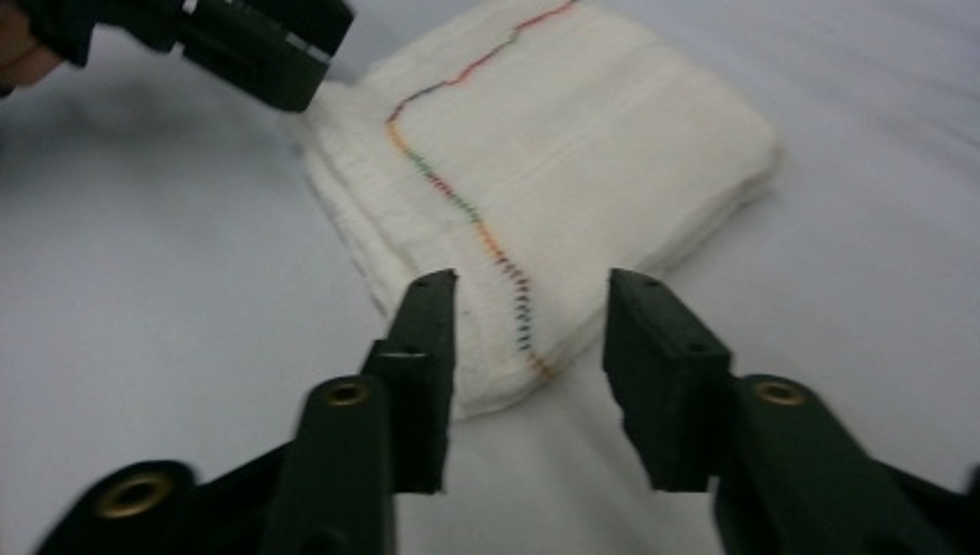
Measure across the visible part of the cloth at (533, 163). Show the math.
Actual size ≈ 13.4 cm
Edges: (368, 280), (685, 57)
Size in the image = √((685 - 368)² + (280 - 57)²) = 388 px
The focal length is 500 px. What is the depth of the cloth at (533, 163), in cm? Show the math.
Depth = focal length × actual size / size in the image = 500 × 13.4 / 388 = 17.3 cm
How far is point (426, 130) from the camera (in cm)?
18.4
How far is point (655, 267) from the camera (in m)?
0.150
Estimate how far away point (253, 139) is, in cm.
20.6
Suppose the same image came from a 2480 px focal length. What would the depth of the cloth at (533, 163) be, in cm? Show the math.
Depth = focal length × actual size / size in the image = 2480 × 13.4 / 388 = 85.6 cm
